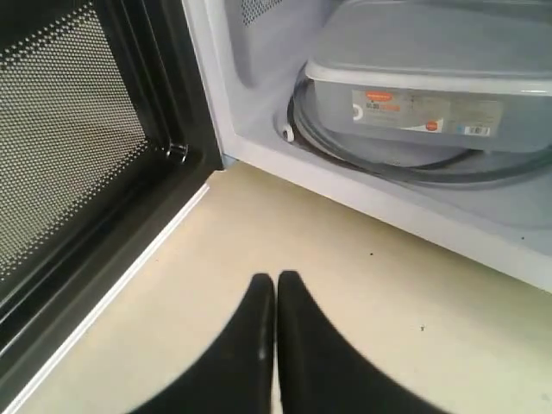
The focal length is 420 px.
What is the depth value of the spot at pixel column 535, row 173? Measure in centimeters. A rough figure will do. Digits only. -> 31
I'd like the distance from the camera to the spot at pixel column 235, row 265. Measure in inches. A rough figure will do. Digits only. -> 13
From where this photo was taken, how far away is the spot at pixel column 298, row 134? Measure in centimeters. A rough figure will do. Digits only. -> 36
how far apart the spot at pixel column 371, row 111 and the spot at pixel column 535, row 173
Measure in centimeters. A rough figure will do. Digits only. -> 13
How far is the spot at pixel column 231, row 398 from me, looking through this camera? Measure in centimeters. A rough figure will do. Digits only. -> 6
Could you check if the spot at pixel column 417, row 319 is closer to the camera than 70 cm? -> yes
